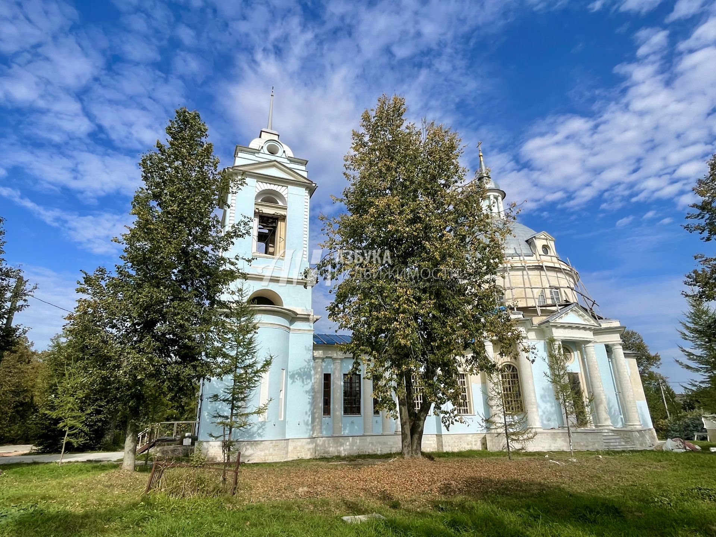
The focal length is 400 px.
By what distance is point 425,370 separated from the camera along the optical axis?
49.5ft

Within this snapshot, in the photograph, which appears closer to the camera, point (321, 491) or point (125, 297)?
point (321, 491)

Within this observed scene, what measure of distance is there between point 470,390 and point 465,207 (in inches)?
539

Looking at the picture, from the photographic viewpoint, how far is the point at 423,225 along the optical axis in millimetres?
14992

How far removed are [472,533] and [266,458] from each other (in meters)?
12.8

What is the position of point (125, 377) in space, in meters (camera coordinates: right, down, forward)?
(-6.96, 3.25, 11.87)

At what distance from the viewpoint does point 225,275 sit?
14.8 metres

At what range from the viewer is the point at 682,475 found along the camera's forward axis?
39.9 ft

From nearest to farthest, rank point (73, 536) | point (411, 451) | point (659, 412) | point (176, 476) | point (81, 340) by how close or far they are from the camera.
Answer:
point (73, 536)
point (176, 476)
point (81, 340)
point (411, 451)
point (659, 412)

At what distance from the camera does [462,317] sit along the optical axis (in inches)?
567

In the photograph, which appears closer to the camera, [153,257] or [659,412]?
[153,257]

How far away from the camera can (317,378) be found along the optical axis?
71.2 feet

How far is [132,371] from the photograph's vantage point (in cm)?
1201

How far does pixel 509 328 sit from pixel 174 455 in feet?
52.3

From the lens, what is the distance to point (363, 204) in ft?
55.3

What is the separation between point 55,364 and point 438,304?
2128cm

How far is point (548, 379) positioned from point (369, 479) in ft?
57.3

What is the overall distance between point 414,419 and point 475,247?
744 cm

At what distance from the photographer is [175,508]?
7656 millimetres

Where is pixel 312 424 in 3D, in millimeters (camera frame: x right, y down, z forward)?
(-2296, 7907, 20094)

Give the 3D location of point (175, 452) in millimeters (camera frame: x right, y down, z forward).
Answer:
(-8619, 8672, 18688)

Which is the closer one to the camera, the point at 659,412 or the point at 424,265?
the point at 424,265

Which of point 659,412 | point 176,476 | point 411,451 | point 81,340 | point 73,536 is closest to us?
point 73,536
